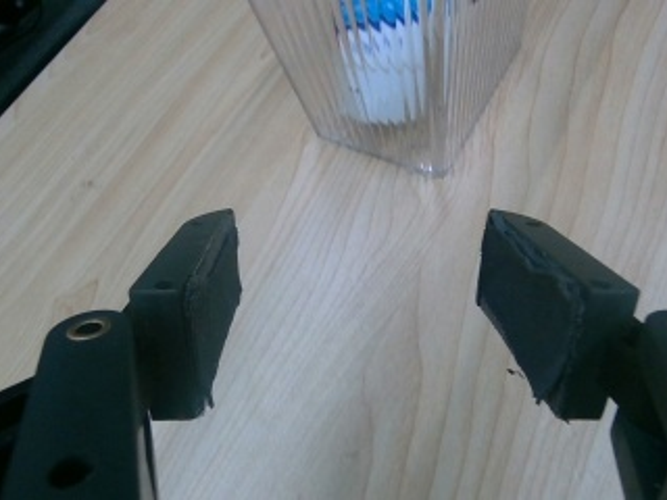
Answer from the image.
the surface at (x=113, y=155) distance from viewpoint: 28.9 cm
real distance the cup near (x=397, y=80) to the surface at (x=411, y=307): 9.6 cm
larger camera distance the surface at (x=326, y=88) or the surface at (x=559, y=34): the surface at (x=559, y=34)
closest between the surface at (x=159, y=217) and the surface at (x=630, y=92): the surface at (x=630, y=92)
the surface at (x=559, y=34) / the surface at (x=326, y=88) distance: 13.9 cm
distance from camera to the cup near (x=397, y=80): 18.2 cm
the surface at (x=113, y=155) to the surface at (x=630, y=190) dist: 28.9 cm
